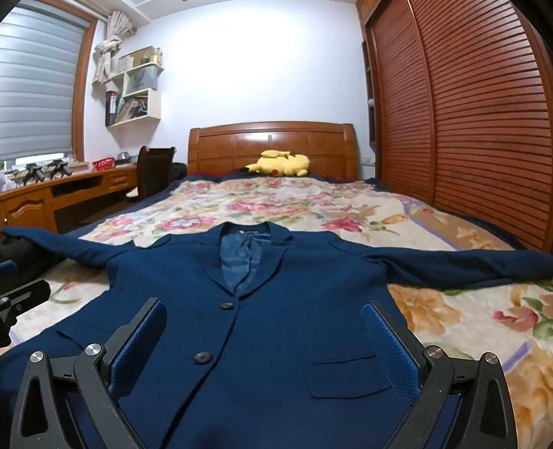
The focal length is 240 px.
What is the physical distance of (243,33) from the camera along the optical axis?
5.510 feet

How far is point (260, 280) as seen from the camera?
15.27 inches

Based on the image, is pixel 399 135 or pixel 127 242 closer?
pixel 127 242

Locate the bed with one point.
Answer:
[461,323]

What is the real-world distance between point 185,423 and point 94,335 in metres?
0.170

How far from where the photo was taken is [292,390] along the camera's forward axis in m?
0.162

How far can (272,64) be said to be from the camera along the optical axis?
1.772 m

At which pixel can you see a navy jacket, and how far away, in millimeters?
(270, 323), 264 millimeters

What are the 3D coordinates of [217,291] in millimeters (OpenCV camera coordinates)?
(-90, 101, 340)

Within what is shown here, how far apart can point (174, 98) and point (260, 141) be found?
978 mm

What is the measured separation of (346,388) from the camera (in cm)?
16.1

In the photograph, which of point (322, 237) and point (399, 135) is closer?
point (322, 237)

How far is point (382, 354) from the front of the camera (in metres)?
0.081

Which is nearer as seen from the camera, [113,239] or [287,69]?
[113,239]

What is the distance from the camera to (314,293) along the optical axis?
0.320 metres

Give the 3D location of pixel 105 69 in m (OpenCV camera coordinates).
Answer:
(-1.473, -1.402, 1.317)

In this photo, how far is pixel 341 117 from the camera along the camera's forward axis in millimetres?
1875

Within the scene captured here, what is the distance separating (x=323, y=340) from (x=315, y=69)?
7.165ft

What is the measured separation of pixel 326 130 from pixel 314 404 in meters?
1.990
